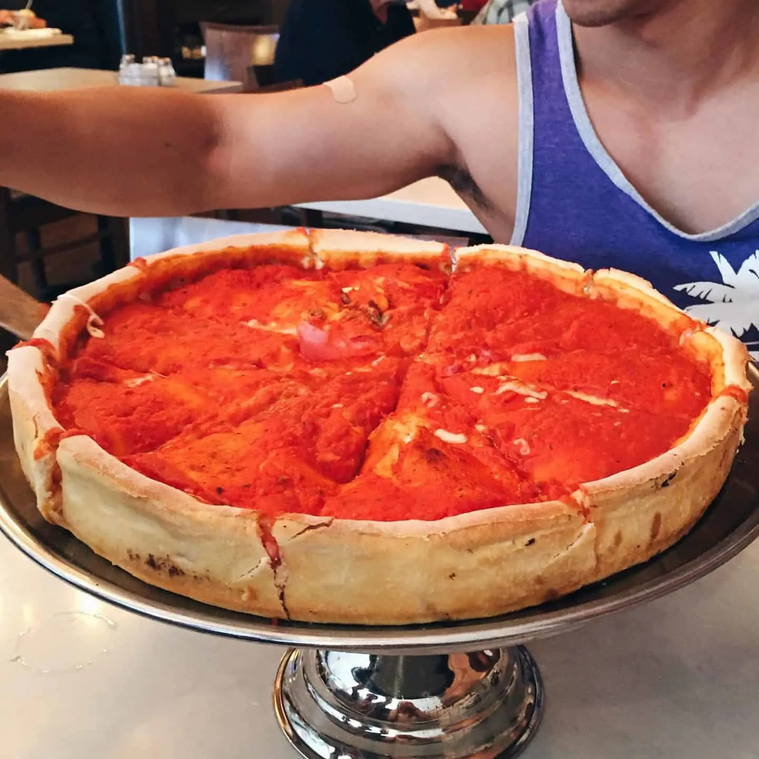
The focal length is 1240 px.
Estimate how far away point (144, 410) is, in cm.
56.9
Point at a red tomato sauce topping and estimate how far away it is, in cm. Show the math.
Location: (380, 391)
Edge pixels: (57, 386), (726, 391)
Size in pixels = sqrt((726 - 57)**2 + (391 - 386)**2) = 669 px
True size ~ 32.3 cm
Distance = focal length * true size / size in pixels = 1240 * 32.3 / 669 = 59.9 cm
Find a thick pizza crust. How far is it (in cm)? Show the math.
Location: (375, 550)
Edge pixels: (24, 470), (720, 481)
Size in pixels = sqrt((720 - 24)**2 + (481 - 470)**2) = 696 px
True size ~ 27.7 cm
Distance = focal length * true size / size in pixels = 1240 * 27.7 / 696 = 49.4 cm
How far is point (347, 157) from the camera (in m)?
0.86
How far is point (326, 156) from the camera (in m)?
0.86
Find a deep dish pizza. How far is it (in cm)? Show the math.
Location: (375, 422)
Edge pixels: (13, 417), (741, 427)
Size in pixels = sqrt((741 - 13)**2 + (427 - 417)**2) = 728 px
True size ~ 33.2 cm
Distance = focal length * true size / size in pixels = 1240 * 33.2 / 728 = 56.5 cm
